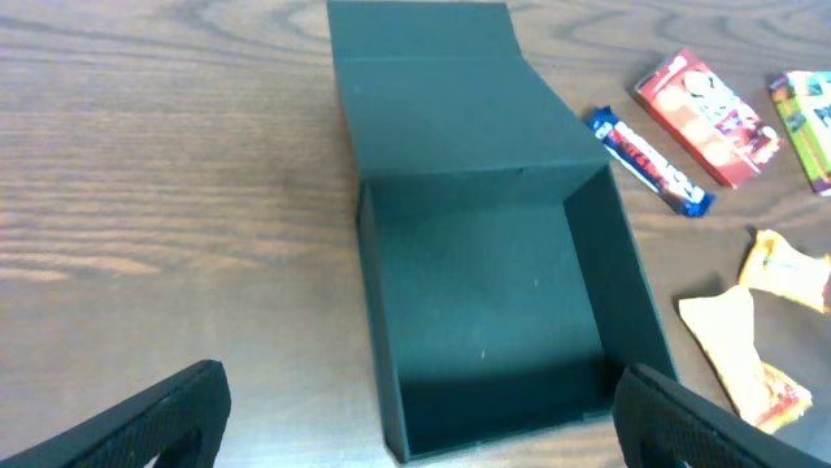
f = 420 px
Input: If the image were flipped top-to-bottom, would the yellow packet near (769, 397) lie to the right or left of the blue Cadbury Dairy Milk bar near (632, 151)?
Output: right
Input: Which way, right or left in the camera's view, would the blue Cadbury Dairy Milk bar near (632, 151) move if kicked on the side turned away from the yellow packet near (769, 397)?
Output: right
